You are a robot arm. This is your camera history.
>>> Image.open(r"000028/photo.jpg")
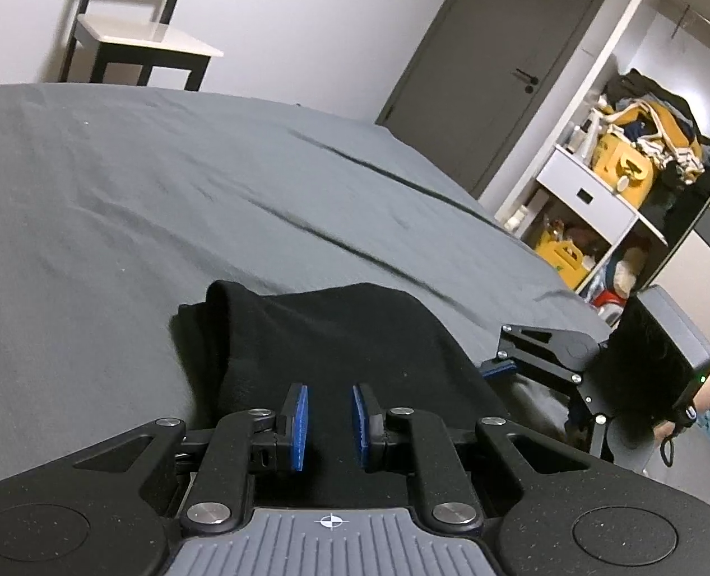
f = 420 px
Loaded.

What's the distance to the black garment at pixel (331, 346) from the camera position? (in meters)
Approximately 0.243m.

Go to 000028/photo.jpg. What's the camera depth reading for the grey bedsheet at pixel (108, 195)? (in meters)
0.257m, roughly.

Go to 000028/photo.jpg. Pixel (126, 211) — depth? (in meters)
Looks like 0.256m.

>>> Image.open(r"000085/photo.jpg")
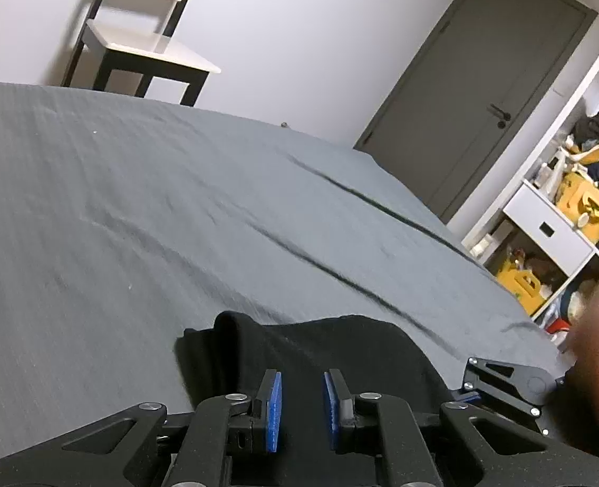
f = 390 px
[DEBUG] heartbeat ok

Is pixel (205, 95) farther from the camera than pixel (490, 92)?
No

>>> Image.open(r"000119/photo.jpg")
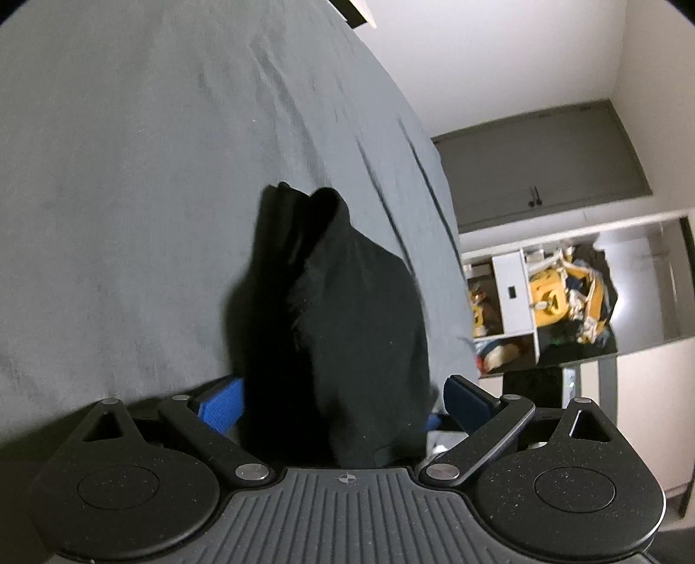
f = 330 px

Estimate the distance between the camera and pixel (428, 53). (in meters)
Roughly 1.436m from the viewpoint.

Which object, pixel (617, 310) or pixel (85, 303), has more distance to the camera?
It's pixel (617, 310).

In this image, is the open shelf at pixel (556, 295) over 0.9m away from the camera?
Yes

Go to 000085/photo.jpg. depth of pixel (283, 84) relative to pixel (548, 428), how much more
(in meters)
Around 1.730m deeper.

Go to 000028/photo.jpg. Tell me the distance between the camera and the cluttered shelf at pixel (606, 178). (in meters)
It's 1.579m away.

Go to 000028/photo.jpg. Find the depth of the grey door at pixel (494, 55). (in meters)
It's roughly 2.073m from the lens.

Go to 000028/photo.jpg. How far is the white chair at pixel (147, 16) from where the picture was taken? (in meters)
The camera is 1.146m from the white chair at pixel (147, 16).

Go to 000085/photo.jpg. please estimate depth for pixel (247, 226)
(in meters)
The depth is 0.350m.

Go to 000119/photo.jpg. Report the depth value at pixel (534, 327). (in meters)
Pixel (534, 327) sits about 1.663m away.

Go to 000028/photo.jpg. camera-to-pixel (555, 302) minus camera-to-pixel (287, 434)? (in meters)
0.479m more distance.

